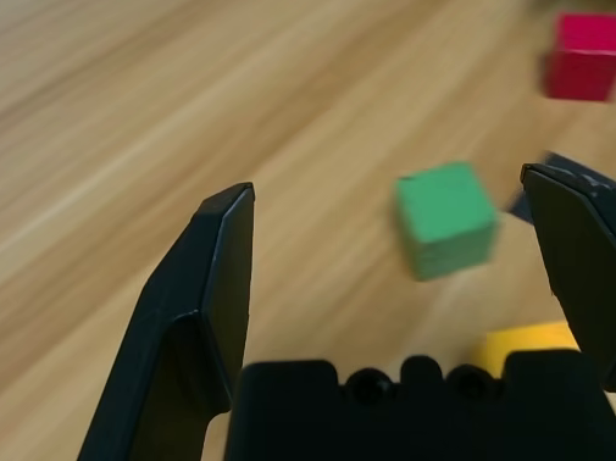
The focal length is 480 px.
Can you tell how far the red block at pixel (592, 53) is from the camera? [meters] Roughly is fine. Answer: 0.29 meters
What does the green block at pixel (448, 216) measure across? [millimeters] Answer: 43 millimeters
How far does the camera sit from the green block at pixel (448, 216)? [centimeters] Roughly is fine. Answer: 23 centimeters
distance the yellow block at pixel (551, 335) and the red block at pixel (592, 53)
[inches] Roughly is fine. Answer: 7 inches
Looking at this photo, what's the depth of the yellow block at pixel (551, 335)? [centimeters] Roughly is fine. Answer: 18 centimeters
